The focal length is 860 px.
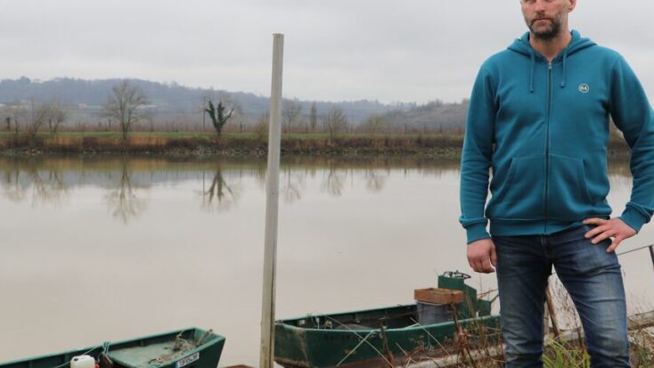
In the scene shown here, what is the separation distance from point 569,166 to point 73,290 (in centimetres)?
1148

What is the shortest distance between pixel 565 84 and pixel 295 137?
4796 cm

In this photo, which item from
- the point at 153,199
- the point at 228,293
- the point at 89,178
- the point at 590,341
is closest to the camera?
the point at 590,341

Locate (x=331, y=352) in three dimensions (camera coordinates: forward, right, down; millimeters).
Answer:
(9281, 50, 1803)

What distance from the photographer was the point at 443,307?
10.3m

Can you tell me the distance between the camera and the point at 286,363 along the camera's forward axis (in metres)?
9.58

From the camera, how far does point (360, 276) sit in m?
15.3

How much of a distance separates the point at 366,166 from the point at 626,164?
46.3 ft

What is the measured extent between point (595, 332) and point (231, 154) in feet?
152

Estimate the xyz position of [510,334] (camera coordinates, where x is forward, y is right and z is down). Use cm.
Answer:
(340, 71, 58)

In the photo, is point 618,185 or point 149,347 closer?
point 149,347

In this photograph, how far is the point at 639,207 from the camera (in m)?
3.34

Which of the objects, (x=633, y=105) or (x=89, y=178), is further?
(x=89, y=178)

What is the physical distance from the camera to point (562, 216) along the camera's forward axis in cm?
322

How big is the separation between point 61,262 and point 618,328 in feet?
45.3

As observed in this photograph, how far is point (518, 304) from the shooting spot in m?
3.37

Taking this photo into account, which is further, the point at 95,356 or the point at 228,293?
the point at 228,293

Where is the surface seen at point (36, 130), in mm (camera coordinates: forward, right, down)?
(46341, -15857, -2916)

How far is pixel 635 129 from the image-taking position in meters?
3.33

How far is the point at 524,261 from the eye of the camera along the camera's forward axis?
3.33m

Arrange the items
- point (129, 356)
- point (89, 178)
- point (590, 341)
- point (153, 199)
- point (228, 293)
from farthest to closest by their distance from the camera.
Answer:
1. point (89, 178)
2. point (153, 199)
3. point (228, 293)
4. point (129, 356)
5. point (590, 341)

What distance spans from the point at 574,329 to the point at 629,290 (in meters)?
7.17

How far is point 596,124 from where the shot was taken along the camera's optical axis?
10.7 feet
